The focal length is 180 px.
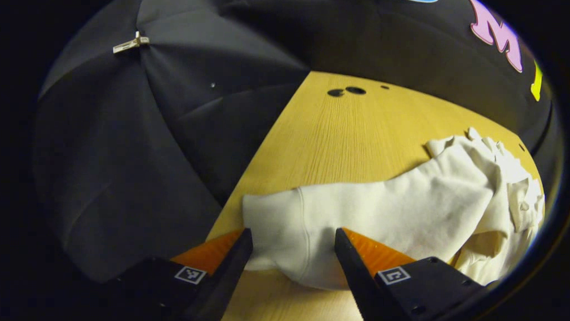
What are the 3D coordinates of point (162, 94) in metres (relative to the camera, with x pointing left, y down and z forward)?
(0.330, -0.195, 0.362)

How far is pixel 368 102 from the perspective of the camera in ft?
1.199

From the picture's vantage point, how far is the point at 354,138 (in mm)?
268

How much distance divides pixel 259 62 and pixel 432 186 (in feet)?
1.710

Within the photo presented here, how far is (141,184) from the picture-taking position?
33.7cm

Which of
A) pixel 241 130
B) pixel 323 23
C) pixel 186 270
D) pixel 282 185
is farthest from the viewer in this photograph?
pixel 241 130

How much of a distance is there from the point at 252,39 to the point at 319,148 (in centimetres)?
40.7

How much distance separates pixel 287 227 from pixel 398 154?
0.693 ft

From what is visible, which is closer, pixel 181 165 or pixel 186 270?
pixel 186 270

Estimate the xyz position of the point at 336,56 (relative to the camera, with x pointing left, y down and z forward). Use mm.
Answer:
(-148, -345, 421)

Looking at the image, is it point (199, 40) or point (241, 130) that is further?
point (241, 130)

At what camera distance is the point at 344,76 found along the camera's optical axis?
492 mm

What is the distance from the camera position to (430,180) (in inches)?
6.93

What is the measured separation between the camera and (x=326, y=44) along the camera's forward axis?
1.270 feet

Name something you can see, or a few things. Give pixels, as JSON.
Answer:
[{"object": "metal clip", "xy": [130, 43]}]

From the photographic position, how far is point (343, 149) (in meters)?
0.250

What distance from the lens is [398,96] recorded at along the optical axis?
39.8 centimetres

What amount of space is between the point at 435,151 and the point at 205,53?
0.580 m
